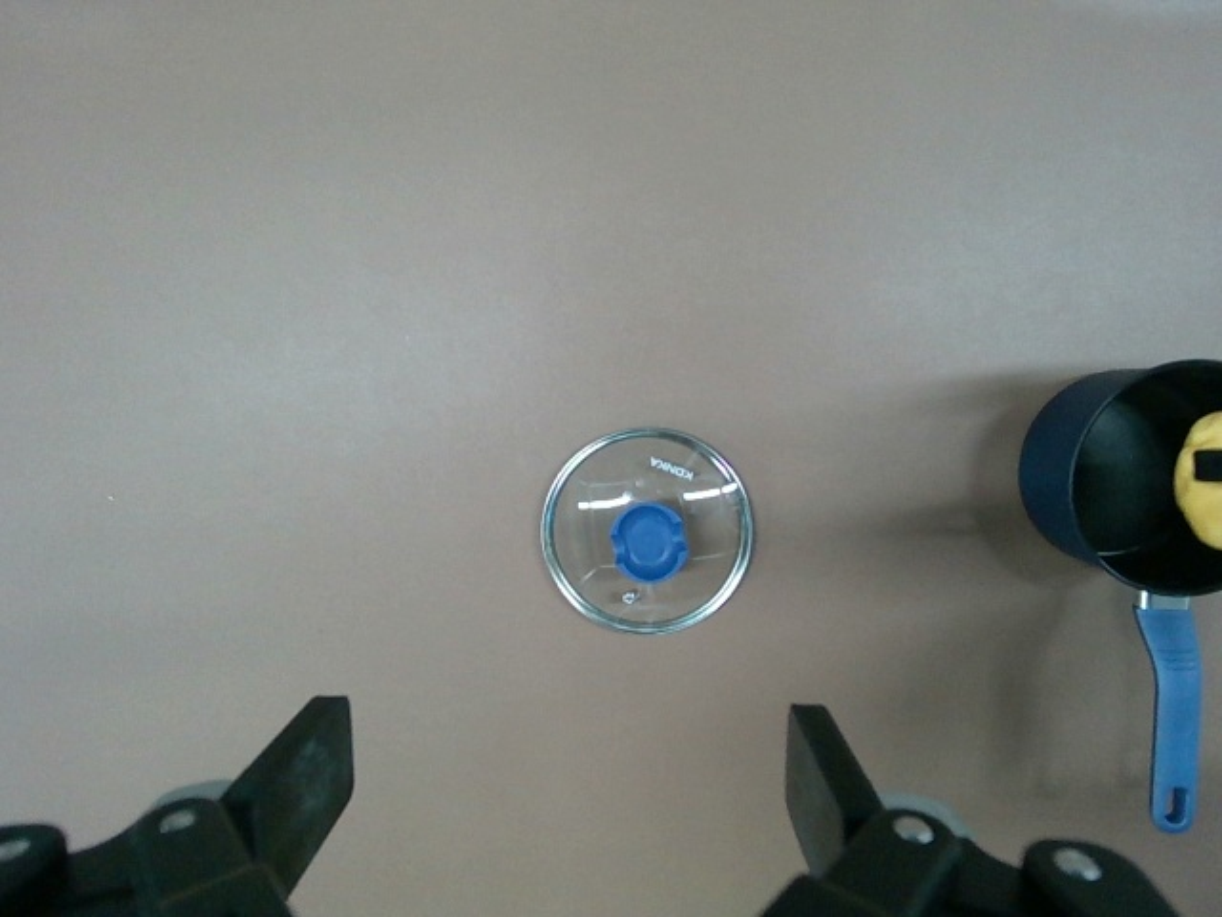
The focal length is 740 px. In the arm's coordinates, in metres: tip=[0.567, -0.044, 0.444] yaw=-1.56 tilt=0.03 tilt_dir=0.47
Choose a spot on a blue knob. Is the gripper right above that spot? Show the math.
Blue knob: at (646, 533)
Where the gripper would land: (612, 508)
Gap right in the image: about 0.026 m
Gap up in the image: about -0.013 m
Image right, in the arm's axes = (cos(yaw), sin(yaw)) = (cos(-1.56), sin(-1.56)) = (0.011, -1.000)
Image up, in the arm's axes = (-sin(yaw), cos(yaw)) = (1.000, 0.011)
Move = gap right * image right + gap up * image up = 0.026 * (0.011, -1.000) + (-0.013) * (1.000, 0.011) = (-0.013, -0.026) m
Goal = tip + move = (0.567, -0.044) + (-0.013, -0.026) = (0.554, -0.070) m
Distance to move = sqrt((-0.013)^2 + (-0.026)^2) = 0.029 m
Lined up (within 0.02 m)? 0.029 >= 0.02, so no
